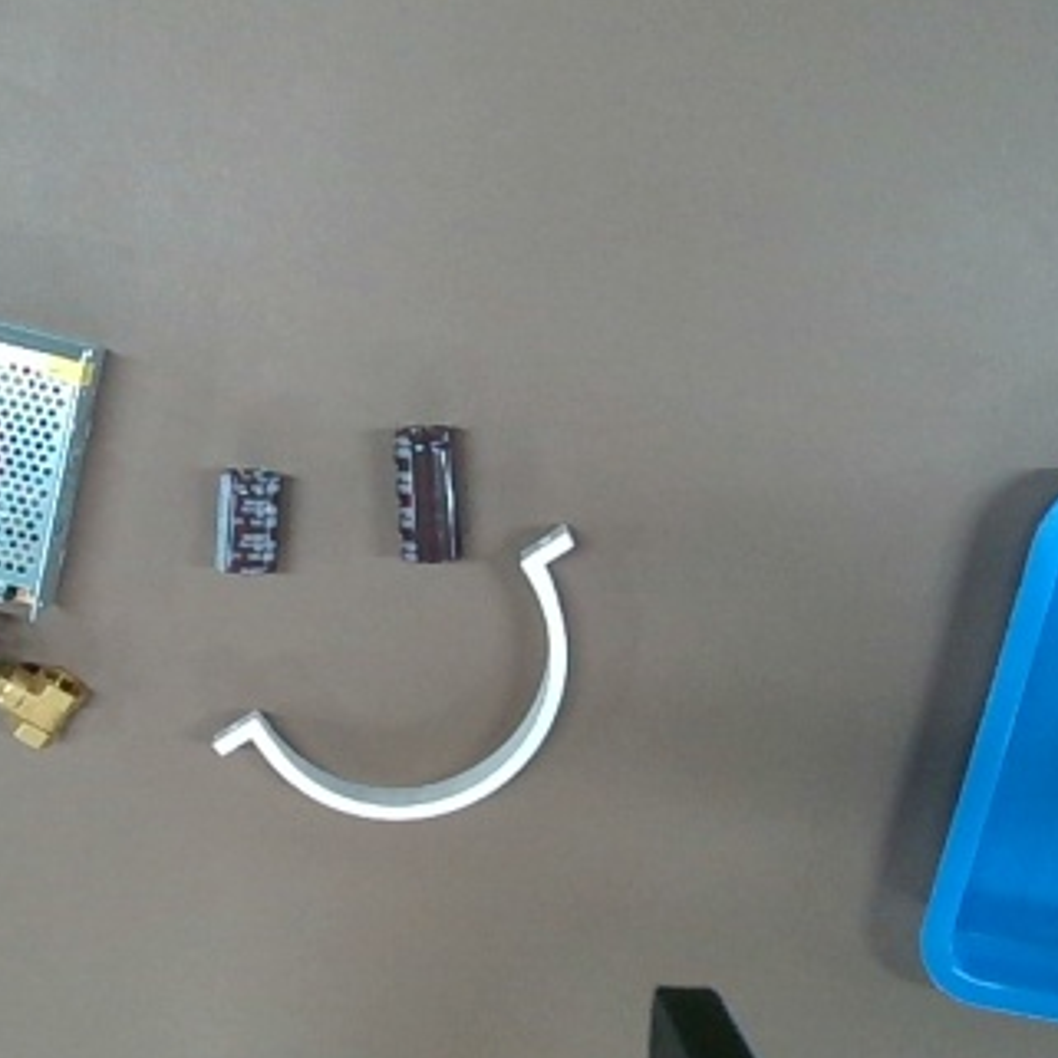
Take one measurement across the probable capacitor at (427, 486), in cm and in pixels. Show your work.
True size ≈ 6.2 cm
Edges: (425, 426), (430, 561)
Size in pixels = √((430 − 425)² + (561 − 426)²) = 135 px
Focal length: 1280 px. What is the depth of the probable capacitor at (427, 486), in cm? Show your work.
Distance from the camera = focal length × true size / size in pixels = 1280 × 6.2 / 135 = 58.8 cm
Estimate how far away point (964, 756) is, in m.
0.623
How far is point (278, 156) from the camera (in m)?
0.587
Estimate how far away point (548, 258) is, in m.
0.588
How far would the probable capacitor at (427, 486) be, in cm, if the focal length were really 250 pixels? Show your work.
Distance from the camera = focal length × true size / size in pixels = 250 × 6.2 / 135 = 11.5 cm
